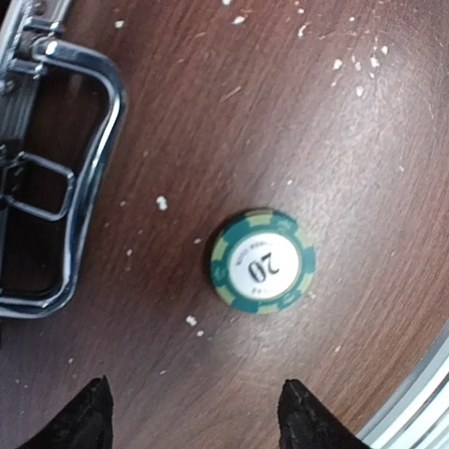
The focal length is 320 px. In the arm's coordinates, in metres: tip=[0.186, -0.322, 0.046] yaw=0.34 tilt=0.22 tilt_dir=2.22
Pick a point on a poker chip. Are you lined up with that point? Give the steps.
Poker chip: pixel (263, 261)
Going straight down, the gripper lands at: (201, 338)
Offset right in the image: about 0.023 m
Offset up in the image: about 0.038 m
Image right, in the arm's axes = (cos(yaw), sin(yaw)) = (cos(0.34), sin(0.34)) = (0.943, 0.333)
Image up, in the arm's axes = (-sin(yaw), cos(yaw)) = (-0.333, 0.943)
Move = offset right * image right + offset up * image up = 0.023 * (0.943, 0.333) + 0.038 * (-0.333, 0.943) = (0.009, 0.043) m
Goal = tip + move = (0.186, -0.322) + (0.009, 0.043) = (0.195, -0.279) m
Length of the move = sqrt(0.009^2 + 0.043^2) = 0.044 m
Lined up (within 0.02 m)? 0.044 >= 0.02, so no
